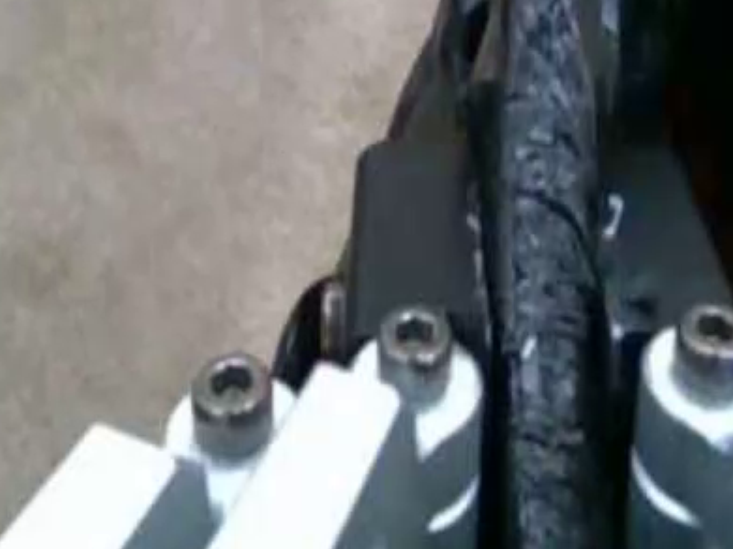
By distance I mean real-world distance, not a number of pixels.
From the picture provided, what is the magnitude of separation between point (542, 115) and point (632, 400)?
0.083ft

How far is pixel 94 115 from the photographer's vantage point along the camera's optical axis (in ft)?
2.035

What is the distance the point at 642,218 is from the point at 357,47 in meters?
0.625

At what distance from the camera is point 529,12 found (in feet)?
0.342

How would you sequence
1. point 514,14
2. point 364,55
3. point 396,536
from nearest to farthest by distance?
point 396,536 → point 514,14 → point 364,55

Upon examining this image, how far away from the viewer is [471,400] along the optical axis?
88 mm

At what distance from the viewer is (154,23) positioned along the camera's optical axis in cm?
67.7

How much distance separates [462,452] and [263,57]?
0.619m

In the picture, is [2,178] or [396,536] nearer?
[396,536]

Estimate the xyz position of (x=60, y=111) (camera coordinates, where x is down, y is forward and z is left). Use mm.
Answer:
(-82, 616, 202)

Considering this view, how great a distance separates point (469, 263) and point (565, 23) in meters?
0.024

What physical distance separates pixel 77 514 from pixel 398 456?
0.086ft

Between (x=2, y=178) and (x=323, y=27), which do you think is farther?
(x=323, y=27)

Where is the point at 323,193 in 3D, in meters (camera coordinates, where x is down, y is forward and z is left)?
(-0.043, 0.632, 0.028)

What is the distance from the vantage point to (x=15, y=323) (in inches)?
20.98

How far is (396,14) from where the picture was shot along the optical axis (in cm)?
74.7

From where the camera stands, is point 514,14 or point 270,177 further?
point 270,177

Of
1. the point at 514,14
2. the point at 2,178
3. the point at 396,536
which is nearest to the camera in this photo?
the point at 396,536

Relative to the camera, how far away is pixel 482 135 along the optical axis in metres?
0.107

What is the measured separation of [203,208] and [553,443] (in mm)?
527

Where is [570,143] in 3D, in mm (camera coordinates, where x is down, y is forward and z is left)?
(-11, 100, -23)

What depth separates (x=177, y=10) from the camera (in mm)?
689

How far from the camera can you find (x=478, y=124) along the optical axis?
0.109 m
